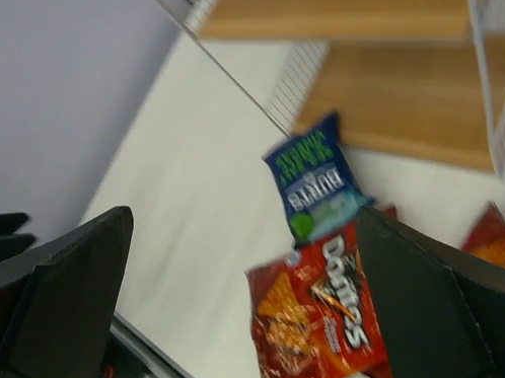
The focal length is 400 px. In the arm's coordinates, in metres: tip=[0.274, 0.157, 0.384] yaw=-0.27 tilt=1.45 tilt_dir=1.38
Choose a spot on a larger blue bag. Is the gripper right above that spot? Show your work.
Larger blue bag: pixel (321, 196)
Where the gripper would land: (436, 336)
Error right in the picture ≈ -0.093 m
Error up in the picture ≈ 0.174 m
Picture right, in the arm's axes = (cos(yaw), sin(yaw)) = (cos(-0.27), sin(-0.27)) = (0.964, -0.267)
Picture up, in the arm's axes = (-sin(yaw), cos(yaw)) = (0.267, 0.964)
Move = error right · picture right + error up · picture up = -0.093 · (0.964, -0.267) + 0.174 · (0.267, 0.964) = (-0.043, 0.193) m
New position = tip + move = (0.274, 0.157) + (-0.043, 0.193) = (0.231, 0.350) m
Distance to move = √((-0.043)² + 0.193²) = 0.198 m
Lined up (within 0.02 m)? 0.198 ≥ 0.02, so no
